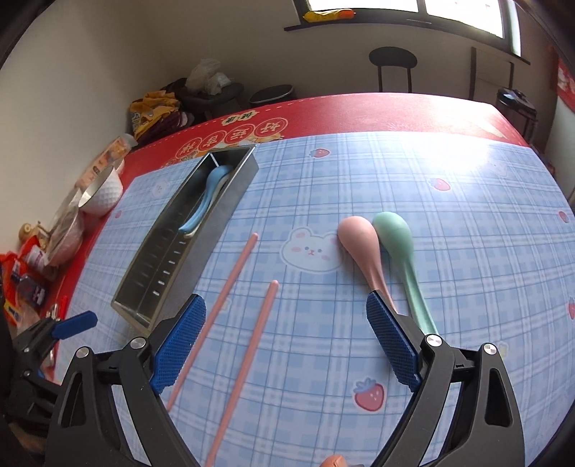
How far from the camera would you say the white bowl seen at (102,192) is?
39.8 cm.
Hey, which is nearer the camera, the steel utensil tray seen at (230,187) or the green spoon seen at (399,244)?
The green spoon.
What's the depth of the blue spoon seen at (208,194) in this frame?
30.6 cm.
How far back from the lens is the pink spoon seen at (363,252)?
19.2 cm.
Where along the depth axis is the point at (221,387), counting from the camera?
16.7 cm.
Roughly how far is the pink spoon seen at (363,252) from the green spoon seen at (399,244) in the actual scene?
3.6 cm.
